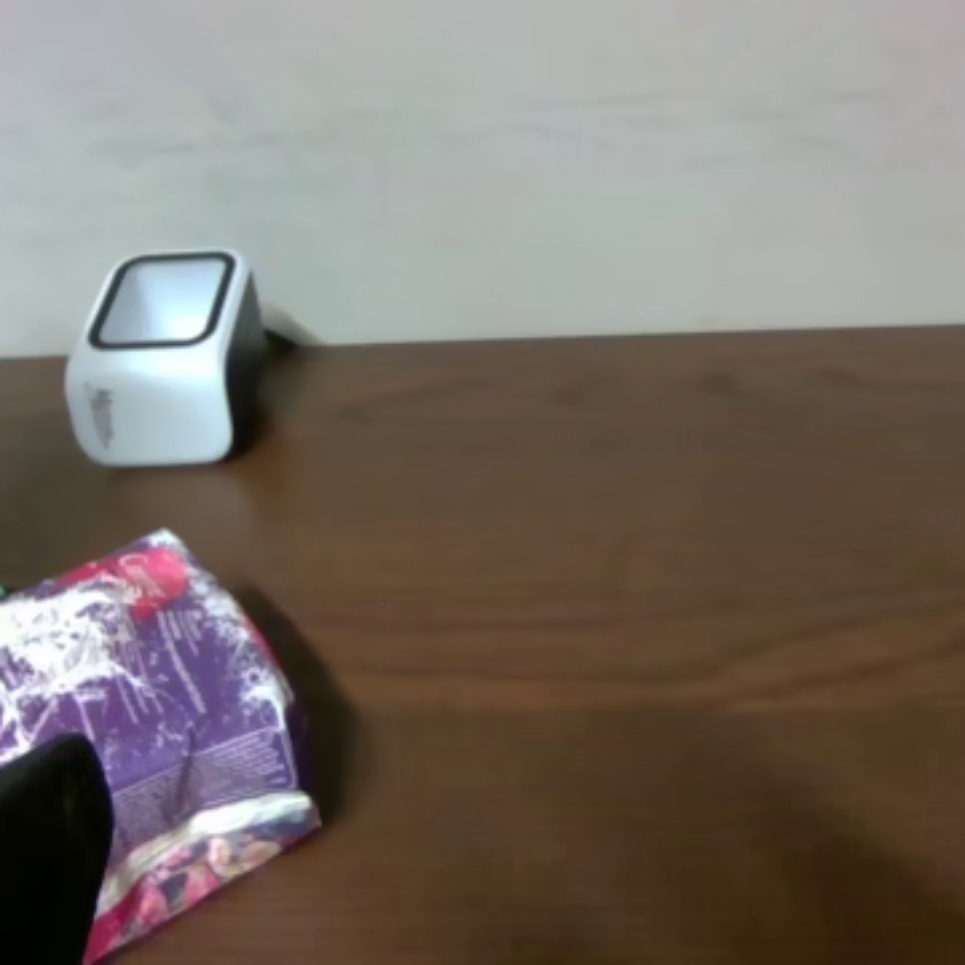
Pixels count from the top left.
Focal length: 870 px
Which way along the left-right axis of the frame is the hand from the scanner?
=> right
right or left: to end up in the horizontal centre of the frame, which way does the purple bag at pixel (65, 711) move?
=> right
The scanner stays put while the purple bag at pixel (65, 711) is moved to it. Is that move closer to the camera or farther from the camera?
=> farther
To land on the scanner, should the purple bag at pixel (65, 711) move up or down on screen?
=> up
